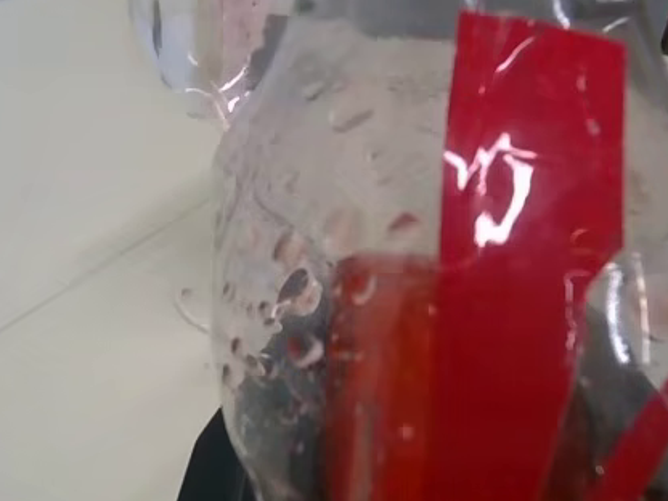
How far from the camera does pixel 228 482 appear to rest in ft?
0.221

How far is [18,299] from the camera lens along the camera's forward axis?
28.6 cm

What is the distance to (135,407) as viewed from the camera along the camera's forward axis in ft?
0.783

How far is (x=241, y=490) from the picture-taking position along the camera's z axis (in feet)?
0.218
